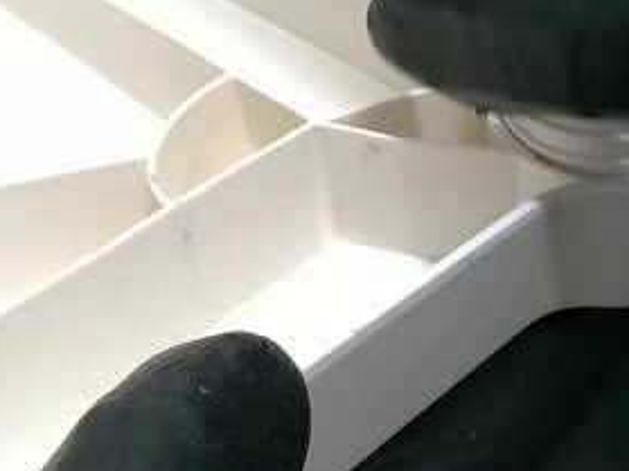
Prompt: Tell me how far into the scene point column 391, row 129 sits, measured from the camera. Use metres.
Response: Roughly 0.183m.

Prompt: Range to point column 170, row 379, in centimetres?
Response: Roughly 8.3cm.

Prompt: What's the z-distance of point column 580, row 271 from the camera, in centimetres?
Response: Roughly 16.9cm.

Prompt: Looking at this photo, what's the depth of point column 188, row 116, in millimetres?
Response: Roughly 190mm.

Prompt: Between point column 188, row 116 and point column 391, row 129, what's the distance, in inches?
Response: Roughly 1.6in.

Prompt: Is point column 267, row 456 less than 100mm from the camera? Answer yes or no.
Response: Yes.

